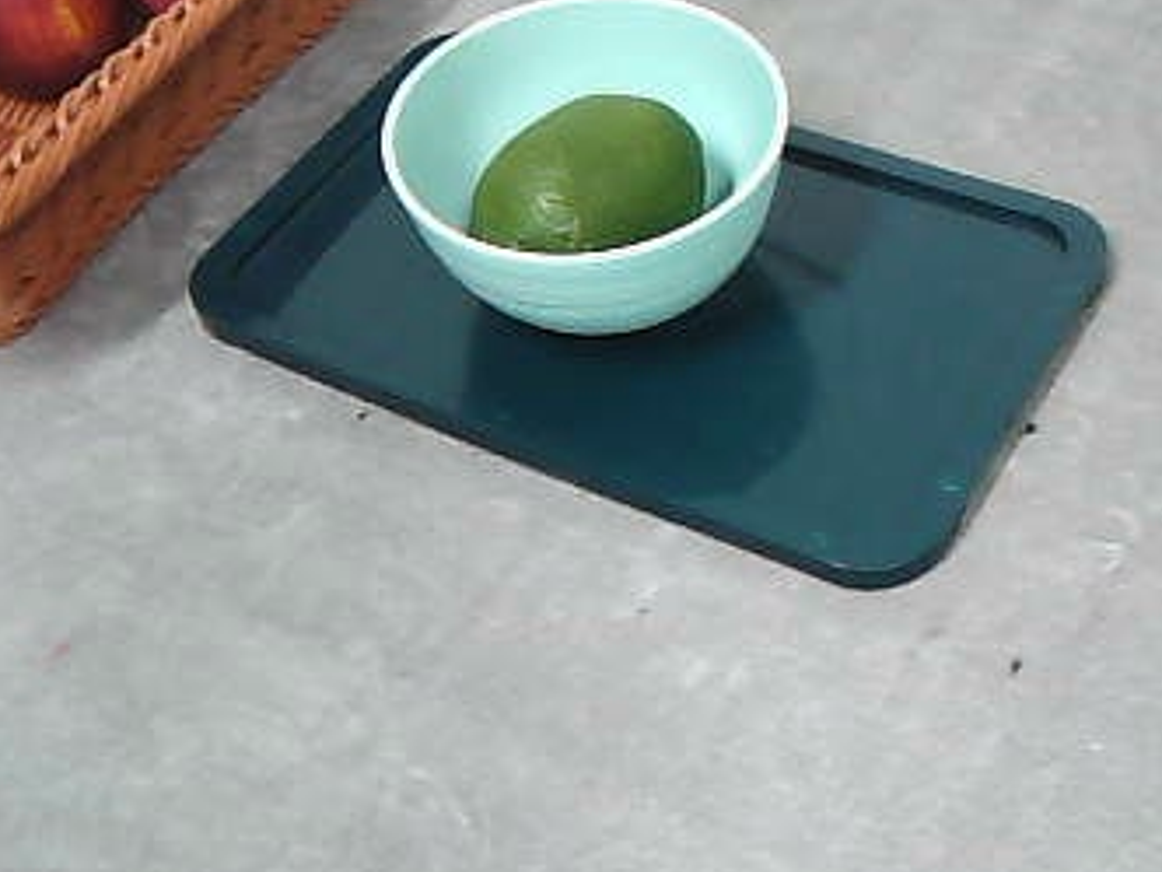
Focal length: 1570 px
> How wide is the avocado, for grasping purposes?
(a) 12.9 cm
(b) 6.6 cm
b
> how far the avocado at (593,173) from the dark tray at (848,369)
(a) 5.9 cm
(b) 24.7 cm
(c) 15.3 cm
(d) 9.5 cm
d
> Depth reading at the avocado?
(a) 22.4 cm
(b) 11.1 cm
(c) 45.4 cm
(d) 5.5 cm
c
